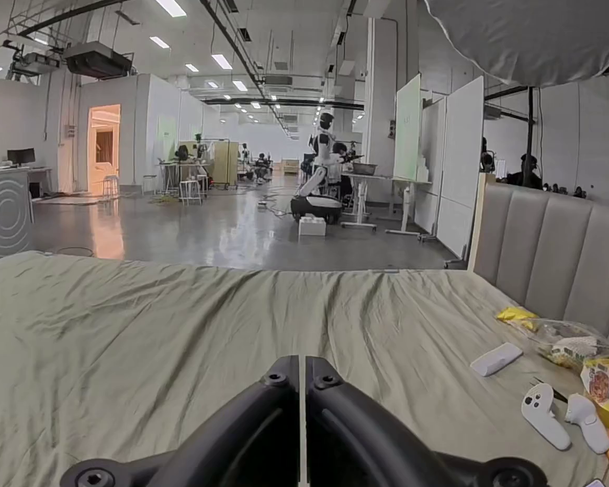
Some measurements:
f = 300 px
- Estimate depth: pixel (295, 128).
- Approx. 6.91 m
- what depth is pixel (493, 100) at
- Approx. 7.22 m
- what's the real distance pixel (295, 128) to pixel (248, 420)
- Approx. 7.41 m
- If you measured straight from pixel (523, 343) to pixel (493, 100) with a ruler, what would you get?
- Approx. 9.67 m
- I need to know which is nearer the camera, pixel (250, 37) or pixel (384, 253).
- Pixel (384, 253)
